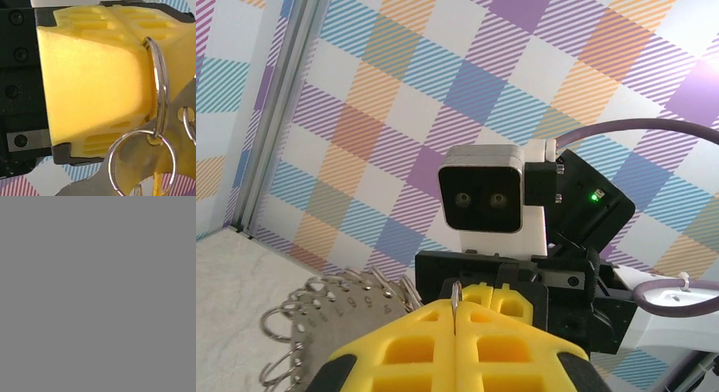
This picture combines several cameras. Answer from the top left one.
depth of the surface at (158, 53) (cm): 7.8
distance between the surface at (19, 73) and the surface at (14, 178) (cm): 71.8
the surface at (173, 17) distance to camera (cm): 11.6
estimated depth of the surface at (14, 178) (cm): 82.2
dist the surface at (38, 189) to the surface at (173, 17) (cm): 77.2
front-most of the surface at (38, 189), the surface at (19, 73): surface at (19, 73)
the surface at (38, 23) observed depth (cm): 10.4
